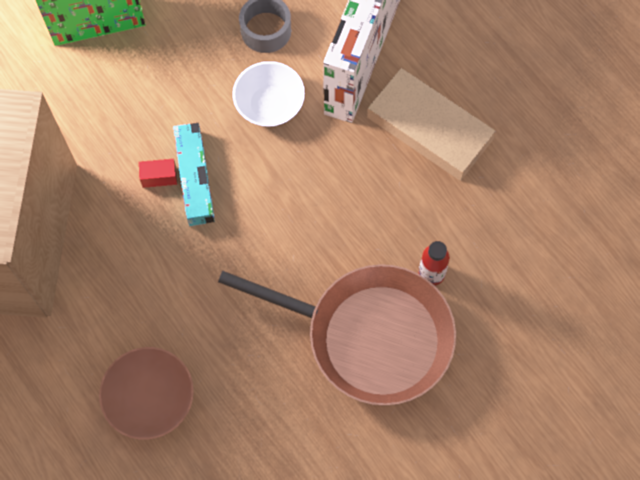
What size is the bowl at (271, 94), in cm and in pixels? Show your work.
Physical size ≈ 12.5 cm
Edges: (233, 94), (303, 94)
Apparent size = 303 - 233 = 70 px
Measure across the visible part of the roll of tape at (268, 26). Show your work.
Physical size ≈ 9.0 cm
Edges: (240, 26), (290, 26)
Apparent size = 290 - 240 = 50 px
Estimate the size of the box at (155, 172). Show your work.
Physical size ≈ 6.6 cm
Edges: (139, 174), (176, 171)
Apparent size = sqrt((176 - 139)^2 + (174 - 171)^2) = 37 px
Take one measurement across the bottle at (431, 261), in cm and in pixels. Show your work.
Physical size ≈ 4.4 cm
Edges: (421, 259), (447, 265)
Apparent size = sqrt((447 - 421)^2 + (265 - 259)^2) = 27 px
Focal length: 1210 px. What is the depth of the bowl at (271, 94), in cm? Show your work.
Distance = focal length * physical size / apparent size = 1210 * 12.5 / 70 = 216.1 cm
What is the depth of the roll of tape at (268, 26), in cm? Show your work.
Distance = focal length * physical size / apparent size = 1210 * 9.0 / 50 = 217.8 cm
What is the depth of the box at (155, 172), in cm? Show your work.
Distance = focal length * physical size / apparent size = 1210 * 6.6 / 37 = 215.8 cm
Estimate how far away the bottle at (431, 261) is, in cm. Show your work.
Distance = focal length * physical size / apparent size = 1210 * 4.4 / 27 = 197.2 cm
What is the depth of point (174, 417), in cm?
198.0
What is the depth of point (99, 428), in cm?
199.1
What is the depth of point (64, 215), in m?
2.094
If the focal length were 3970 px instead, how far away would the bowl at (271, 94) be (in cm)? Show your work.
Distance = focal length * physical size / apparent size = 3970 * 12.5 / 70 = 708.9 cm
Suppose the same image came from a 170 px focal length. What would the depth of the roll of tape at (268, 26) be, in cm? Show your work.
Distance = focal length * physical size / apparent size = 170 * 9.0 / 50 = 30.6 cm
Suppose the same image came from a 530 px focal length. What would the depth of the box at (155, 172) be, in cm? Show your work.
Distance = focal length * physical size / apparent size = 530 * 6.6 / 37 = 94.5 cm
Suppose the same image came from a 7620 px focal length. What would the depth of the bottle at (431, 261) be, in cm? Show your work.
Distance = focal length * physical size / apparent size = 7620 * 4.4 / 27 = 1241.8 cm
